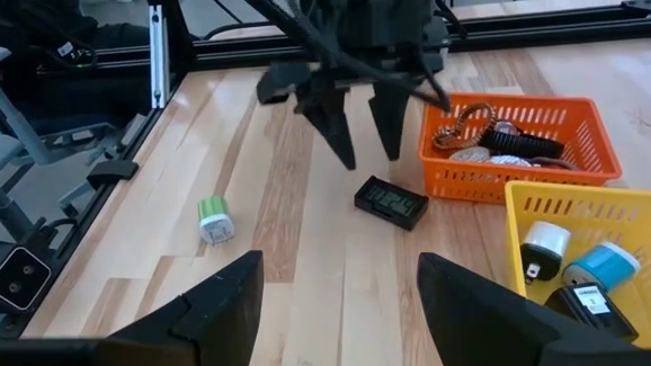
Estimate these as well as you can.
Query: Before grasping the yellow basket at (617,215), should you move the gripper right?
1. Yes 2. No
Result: 1
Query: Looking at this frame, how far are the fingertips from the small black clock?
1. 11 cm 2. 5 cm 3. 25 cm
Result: 3
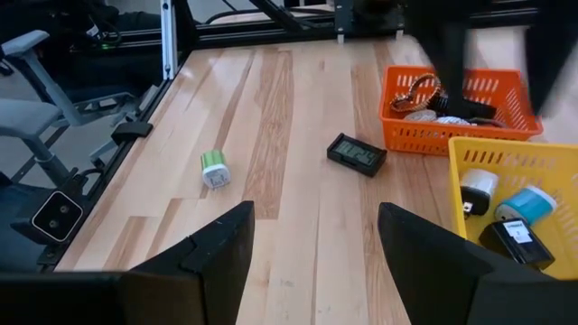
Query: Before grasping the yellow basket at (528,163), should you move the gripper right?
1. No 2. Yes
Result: 2
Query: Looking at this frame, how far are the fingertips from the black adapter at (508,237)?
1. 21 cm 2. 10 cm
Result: 1
